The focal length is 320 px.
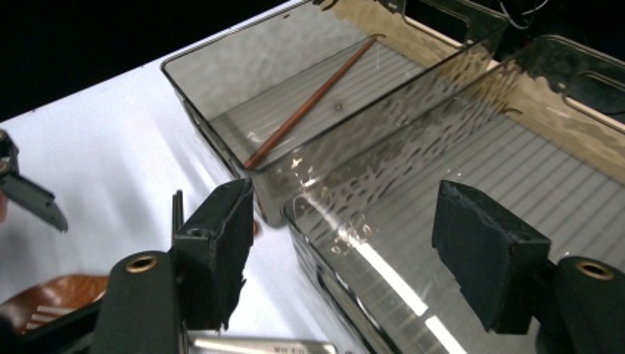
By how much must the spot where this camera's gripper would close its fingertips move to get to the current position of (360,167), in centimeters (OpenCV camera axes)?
(2.2, -1.5, 9.1)

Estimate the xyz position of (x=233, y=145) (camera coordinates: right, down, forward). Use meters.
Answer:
(-0.075, -0.032, 0.307)

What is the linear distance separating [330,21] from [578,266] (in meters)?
0.342

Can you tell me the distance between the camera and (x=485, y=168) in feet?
0.882

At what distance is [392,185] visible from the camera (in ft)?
0.848

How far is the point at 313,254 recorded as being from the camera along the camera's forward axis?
0.162m

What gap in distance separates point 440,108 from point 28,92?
1.541 ft

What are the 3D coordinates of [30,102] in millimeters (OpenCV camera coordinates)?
(-346, -93, 390)

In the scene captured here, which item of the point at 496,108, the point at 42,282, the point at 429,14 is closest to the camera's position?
the point at 42,282

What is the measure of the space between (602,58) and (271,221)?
272 mm

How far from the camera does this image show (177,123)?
331 mm

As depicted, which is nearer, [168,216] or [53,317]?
[53,317]

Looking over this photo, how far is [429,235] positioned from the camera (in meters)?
0.238

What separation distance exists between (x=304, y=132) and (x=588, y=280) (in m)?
0.264

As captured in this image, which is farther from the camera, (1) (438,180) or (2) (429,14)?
(2) (429,14)

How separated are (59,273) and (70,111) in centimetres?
20.0

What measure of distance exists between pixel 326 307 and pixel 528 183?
0.190 meters

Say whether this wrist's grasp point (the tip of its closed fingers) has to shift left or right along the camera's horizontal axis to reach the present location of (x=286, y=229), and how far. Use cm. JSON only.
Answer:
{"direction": "left", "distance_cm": 2.8}

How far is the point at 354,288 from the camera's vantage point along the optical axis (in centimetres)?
21.9

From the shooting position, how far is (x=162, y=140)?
0.318 metres

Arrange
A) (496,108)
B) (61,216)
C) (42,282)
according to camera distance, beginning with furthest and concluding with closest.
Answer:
(496,108)
(42,282)
(61,216)

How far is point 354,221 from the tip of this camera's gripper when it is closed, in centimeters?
14.1

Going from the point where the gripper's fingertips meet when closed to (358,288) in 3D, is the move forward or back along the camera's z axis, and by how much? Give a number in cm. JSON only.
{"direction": "forward", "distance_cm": 10.7}

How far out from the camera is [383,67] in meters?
0.357

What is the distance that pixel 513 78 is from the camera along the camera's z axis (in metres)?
0.269

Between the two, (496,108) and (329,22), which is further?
(329,22)

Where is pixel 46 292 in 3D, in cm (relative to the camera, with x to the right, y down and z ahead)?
(-18.3, 7.9, 22.0)
